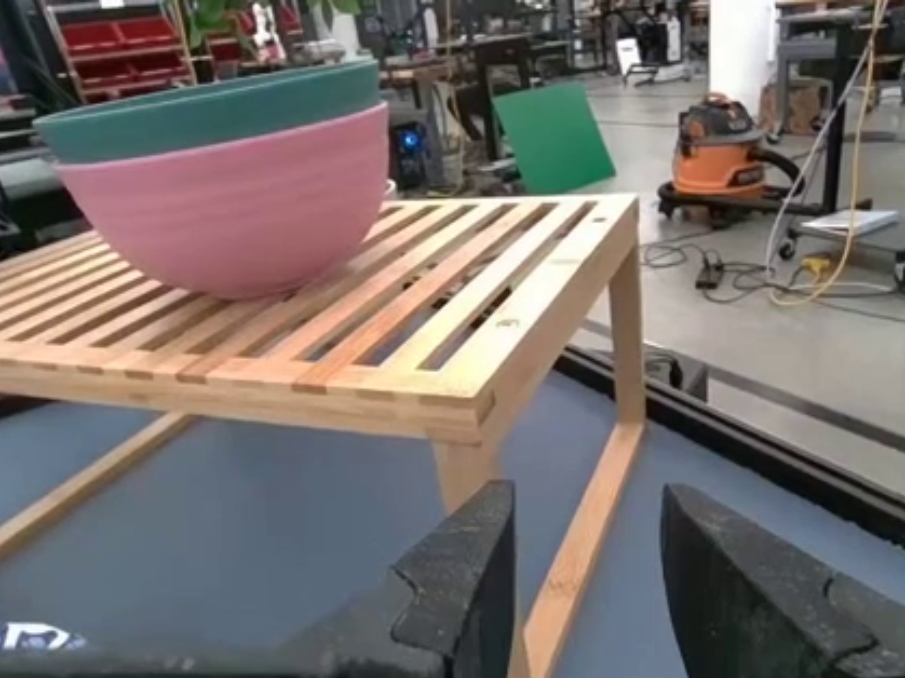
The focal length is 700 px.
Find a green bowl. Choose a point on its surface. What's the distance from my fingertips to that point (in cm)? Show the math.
Where the fingertips would meet: pixel (592, 508), depth: about 10.9 cm
Green bowl: pixel (178, 119), depth: about 26.9 cm
Forward = object depth - fingertip depth = 26.9 - 10.9 = 16.0 cm
Right of the fingertips: about -14.6 cm
Down from the fingertips: about -12.4 cm
Total distance = sqrt(forward^2 + right^2 + down^2) = sqrt(16.0^2 + (-14.6)^2 + (-12.4)^2) = 25.0 cm
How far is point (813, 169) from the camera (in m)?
3.054
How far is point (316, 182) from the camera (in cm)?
29.4
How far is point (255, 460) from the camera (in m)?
0.532
